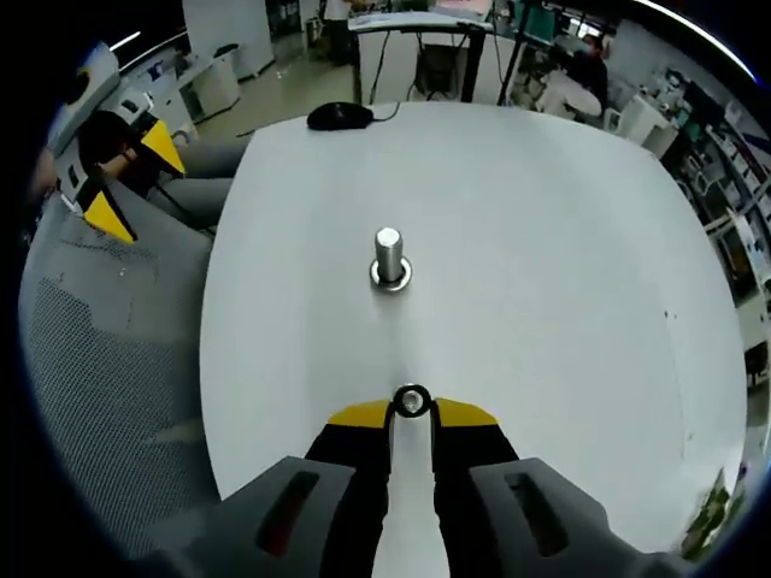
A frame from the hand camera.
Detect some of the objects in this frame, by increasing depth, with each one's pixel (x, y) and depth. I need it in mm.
silver metal bolt: [412, 401]; 125 mm
silver metal bolt: [390, 271]; 197 mm
black computer mouse: [330, 116]; 321 mm

